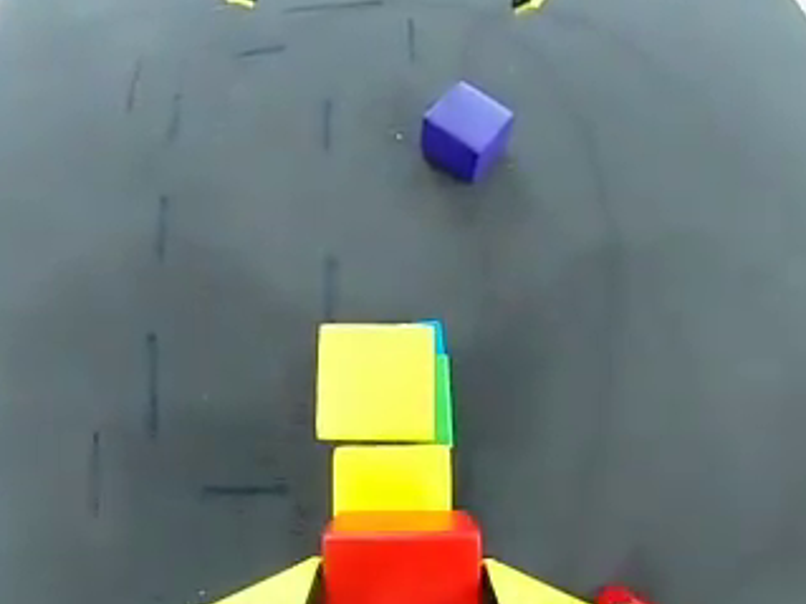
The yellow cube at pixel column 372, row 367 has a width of 3.1cm.
